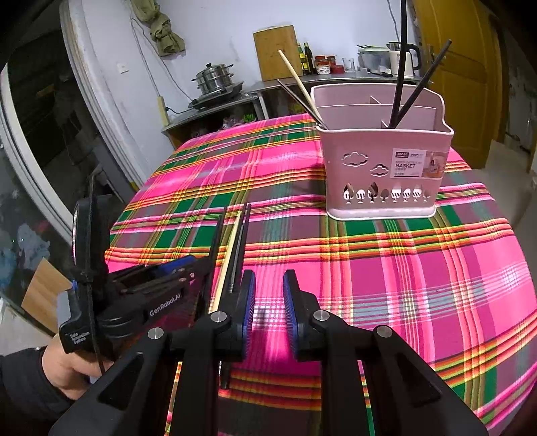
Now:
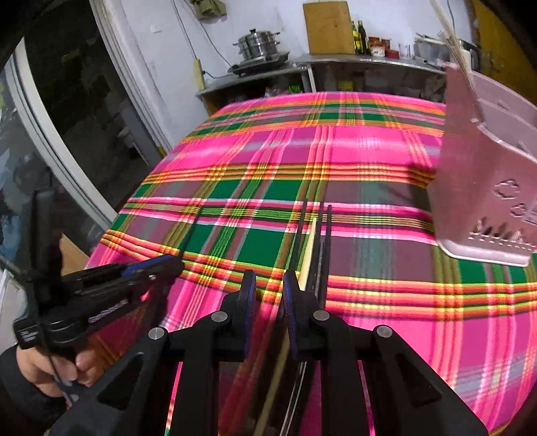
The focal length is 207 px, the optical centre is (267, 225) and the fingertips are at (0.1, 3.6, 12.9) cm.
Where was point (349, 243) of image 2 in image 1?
[260, 224]
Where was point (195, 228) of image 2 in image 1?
[165, 233]
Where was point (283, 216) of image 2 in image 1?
[221, 216]
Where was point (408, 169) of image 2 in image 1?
[311, 169]
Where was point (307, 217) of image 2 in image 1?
[235, 214]
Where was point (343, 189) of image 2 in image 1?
[261, 192]
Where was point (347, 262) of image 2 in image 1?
[258, 235]
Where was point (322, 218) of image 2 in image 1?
[244, 213]
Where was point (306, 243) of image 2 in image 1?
[232, 229]
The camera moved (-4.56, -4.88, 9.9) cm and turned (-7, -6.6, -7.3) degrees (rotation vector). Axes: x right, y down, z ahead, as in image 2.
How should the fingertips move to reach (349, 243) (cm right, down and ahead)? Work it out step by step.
Same point in image 1: (260, 224)
Lens distortion: too large to triangulate
Depth by eye ≈ 16.5 cm
Right of the camera ≈ 7.0 cm
Down from the camera ≈ 1.5 cm
From the fingertips = (right, down, depth) - fingertips = (7.0, 1.5, 16.5) - (0.1, 3.6, 12.9) = (6.9, -2.1, 3.6) cm
If I closed now, would that point be between the fingertips? no
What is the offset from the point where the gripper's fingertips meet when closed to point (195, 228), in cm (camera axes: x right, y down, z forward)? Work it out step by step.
Same point in image 1: (165, 233)
Lens distortion: small
Without the rotation = (165, 233) rotated by (7, 6.6, 7.3) degrees = (194, 197)
Disparity in y = 197 - 228 = -31 px
Pixels from centre = 197 - 225 = -28 px
Depth = (focal length × move down - pixels from centre × move ahead) / disparity = (207 × (-4.88) - (-28) × 9.9) / (-31) = (-1010.16 - (-277.2)) / (-31) = -732.96 / (-31) = 23.6 cm
Right of the camera ≈ -8.6 cm
Down from the camera ≈ 0.4 cm
From the fingertips = (right, down, depth) - fingertips = (-8.6, 0.4, 23.6) - (0.1, 3.6, 12.9) = (-8.7, -3.2, 10.7) cm
If I closed now, would that point be between the fingertips? no
